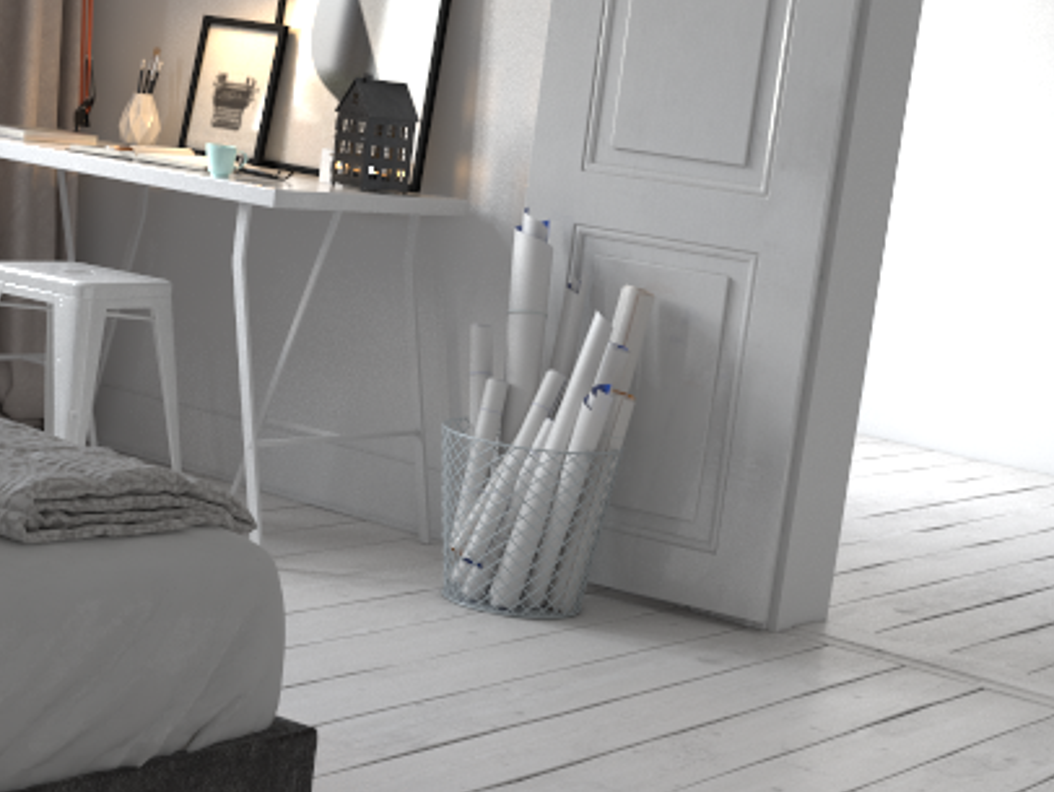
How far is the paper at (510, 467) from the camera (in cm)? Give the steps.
Edge pixels: (560, 378), (455, 557)
Actual size: about 42.8 cm
Size in pixels = sqrt((560 - 455)^2 + (557 - 378)^2) = 208 px
Focal length: about 2300 px
Depth = focal length * actual size / size in pixels = 2300 * 42.8 / 208 = 473.3 cm
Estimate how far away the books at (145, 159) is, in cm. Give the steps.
Edge pixels: (73, 154), (245, 155)
Actual size: about 38.0 cm
Size in pixels = sqrt((245 - 73)^2 + (155 - 154)^2) = 172 px
Depth = focal length * actual size / size in pixels = 2300 * 38.0 / 172 = 508.1 cm
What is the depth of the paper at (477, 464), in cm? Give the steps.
Edge pixels: (494, 377), (456, 552)
Actual size: about 36.9 cm
Size in pixels = sqrt((494 - 456)^2 + (552 - 377)^2) = 179 px
Depth = focal length * actual size / size in pixels = 2300 * 36.9 / 179 = 474.1 cm
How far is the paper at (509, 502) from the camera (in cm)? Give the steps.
Edge pixels: (551, 408), (461, 600)
Actual size: about 43.2 cm
Size in pixels = sqrt((551 - 461)^2 + (600 - 408)^2) = 212 px
Depth = focal length * actual size / size in pixels = 2300 * 43.2 / 212 = 468.7 cm
